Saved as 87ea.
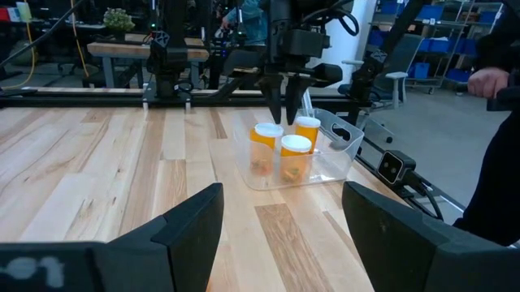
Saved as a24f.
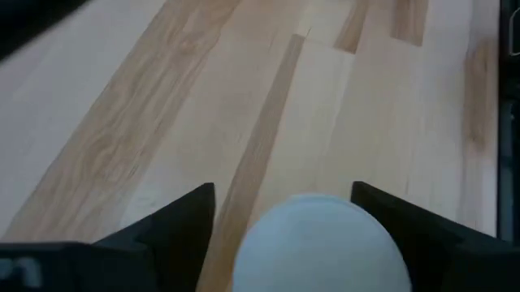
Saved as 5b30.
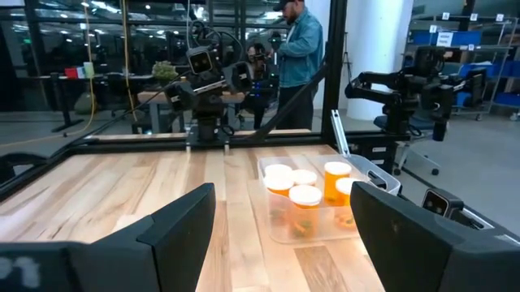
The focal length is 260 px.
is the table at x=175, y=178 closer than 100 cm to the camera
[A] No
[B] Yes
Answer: B
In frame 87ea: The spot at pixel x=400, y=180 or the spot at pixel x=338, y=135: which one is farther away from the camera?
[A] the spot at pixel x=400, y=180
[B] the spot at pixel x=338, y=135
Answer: B
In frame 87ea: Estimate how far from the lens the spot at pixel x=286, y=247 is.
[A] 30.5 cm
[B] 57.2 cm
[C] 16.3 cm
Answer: A
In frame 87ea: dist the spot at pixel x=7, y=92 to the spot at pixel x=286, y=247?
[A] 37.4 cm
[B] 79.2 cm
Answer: B
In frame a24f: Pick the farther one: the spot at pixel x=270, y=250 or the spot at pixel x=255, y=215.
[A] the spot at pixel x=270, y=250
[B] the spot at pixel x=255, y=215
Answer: B
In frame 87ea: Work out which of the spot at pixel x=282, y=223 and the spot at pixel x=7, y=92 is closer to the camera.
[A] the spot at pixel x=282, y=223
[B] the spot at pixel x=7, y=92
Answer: A
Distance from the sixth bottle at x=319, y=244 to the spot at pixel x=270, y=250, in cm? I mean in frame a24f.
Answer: 1.3 cm
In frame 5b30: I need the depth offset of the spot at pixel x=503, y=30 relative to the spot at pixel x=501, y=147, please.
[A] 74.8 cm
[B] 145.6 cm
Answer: A
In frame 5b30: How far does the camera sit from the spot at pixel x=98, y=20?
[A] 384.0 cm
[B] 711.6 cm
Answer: A
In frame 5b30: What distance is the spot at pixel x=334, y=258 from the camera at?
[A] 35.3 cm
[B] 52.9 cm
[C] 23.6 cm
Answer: A
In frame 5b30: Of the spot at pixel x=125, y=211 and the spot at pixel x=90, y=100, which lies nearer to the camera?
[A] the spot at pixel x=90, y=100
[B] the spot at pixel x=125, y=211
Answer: B
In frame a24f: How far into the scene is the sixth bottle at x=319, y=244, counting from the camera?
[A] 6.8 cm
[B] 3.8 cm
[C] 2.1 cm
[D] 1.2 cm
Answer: A
